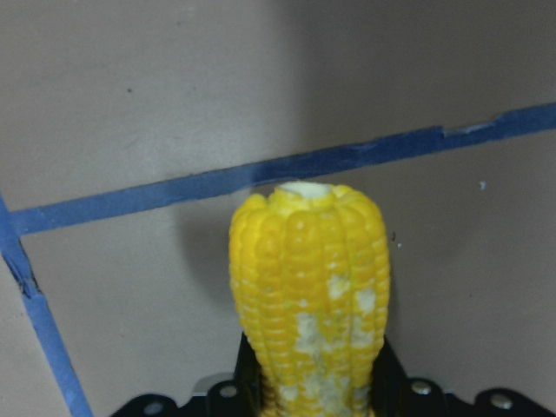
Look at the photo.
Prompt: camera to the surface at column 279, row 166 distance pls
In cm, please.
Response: 16 cm

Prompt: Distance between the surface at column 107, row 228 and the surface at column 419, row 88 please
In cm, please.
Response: 14 cm

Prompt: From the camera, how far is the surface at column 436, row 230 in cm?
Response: 17 cm

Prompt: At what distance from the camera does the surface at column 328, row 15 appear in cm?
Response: 14 cm

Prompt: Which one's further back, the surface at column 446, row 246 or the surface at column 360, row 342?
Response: The surface at column 446, row 246

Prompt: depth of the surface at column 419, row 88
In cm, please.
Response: 15 cm

